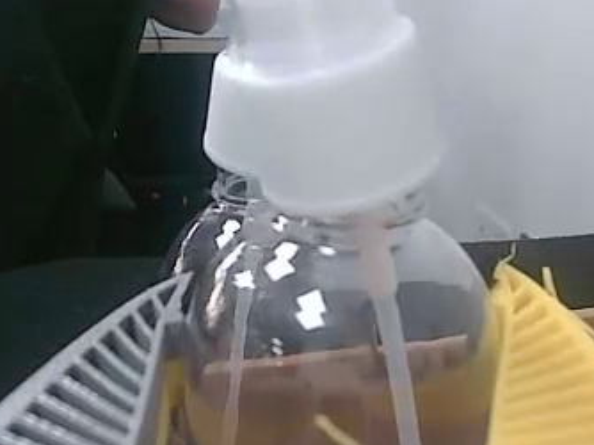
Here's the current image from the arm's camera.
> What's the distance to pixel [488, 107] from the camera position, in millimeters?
Around 1469 millimeters.
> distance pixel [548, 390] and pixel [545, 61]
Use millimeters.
That's roughly 1255 millimeters.
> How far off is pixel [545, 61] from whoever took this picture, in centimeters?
Maybe 127.0 centimeters.
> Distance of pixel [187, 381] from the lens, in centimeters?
Somewhere near 11.4 centimeters.
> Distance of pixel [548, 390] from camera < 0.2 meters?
yes
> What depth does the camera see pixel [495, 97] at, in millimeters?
Around 1435 millimeters.
